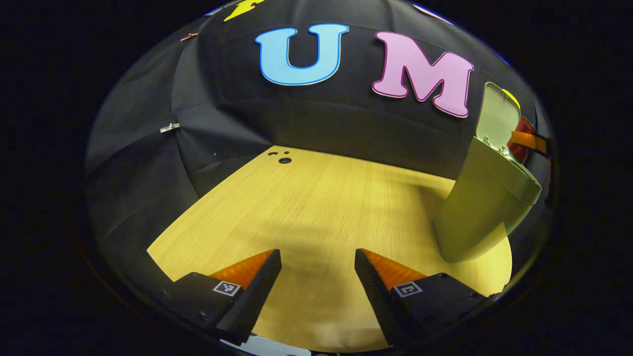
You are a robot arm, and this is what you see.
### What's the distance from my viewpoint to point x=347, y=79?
approximately 0.404 m

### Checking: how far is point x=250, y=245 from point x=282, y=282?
approximately 0.118 m

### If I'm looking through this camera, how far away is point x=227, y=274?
approximately 0.088 m

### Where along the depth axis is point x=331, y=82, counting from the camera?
approximately 0.422 m

